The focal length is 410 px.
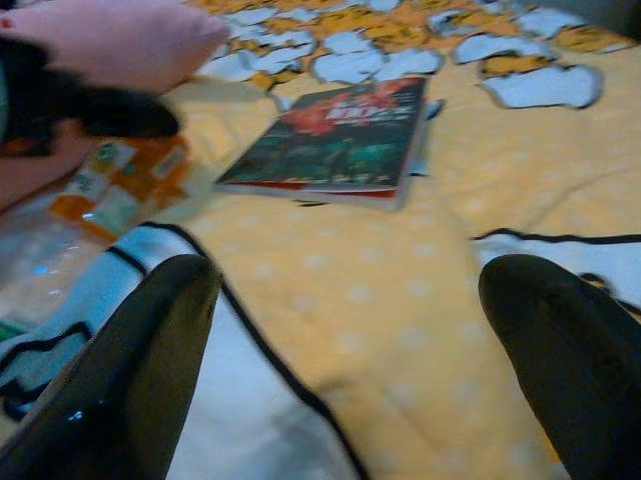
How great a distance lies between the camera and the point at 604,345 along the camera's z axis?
6.4 centimetres

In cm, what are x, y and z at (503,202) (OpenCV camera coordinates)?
(13.4, -2.8, 29.9)

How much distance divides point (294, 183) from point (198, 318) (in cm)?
20.8

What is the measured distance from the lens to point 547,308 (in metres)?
0.076

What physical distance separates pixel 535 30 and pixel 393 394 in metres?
0.647

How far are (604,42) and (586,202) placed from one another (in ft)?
1.373

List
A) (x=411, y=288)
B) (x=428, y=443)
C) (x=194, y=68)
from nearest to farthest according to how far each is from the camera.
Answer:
(x=428, y=443)
(x=411, y=288)
(x=194, y=68)

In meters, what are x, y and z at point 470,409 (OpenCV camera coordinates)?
(0.061, 0.070, 0.166)

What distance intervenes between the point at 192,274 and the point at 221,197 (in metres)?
0.208

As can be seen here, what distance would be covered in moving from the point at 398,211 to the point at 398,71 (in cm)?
33.8

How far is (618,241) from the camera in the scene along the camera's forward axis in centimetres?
26.6

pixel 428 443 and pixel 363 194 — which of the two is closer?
pixel 428 443

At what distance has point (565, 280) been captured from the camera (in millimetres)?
78

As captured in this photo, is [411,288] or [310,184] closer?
[411,288]

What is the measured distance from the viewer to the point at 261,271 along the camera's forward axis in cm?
21.8

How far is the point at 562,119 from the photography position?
1.265ft

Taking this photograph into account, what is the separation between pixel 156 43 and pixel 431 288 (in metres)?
0.319

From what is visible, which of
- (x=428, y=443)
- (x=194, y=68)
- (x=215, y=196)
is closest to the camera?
(x=428, y=443)

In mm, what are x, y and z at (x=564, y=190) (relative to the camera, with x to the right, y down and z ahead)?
(183, -37, 303)

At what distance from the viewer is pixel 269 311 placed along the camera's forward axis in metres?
0.200

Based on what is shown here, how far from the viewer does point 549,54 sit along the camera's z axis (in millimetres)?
522

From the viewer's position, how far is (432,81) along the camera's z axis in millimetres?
481

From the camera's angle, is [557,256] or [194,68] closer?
[557,256]
